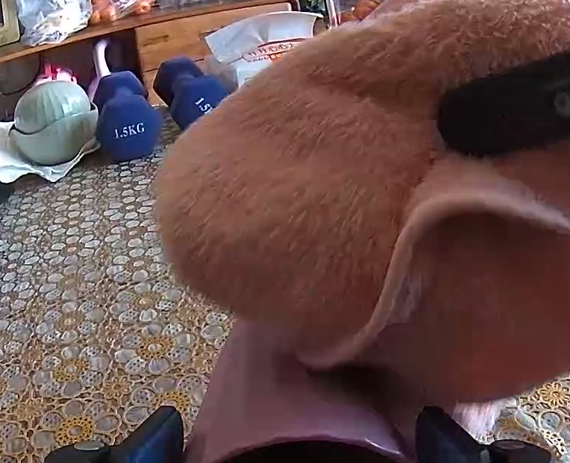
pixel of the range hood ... no range hood in view
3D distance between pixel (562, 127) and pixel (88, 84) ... 70.2 in
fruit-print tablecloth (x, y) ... not in view
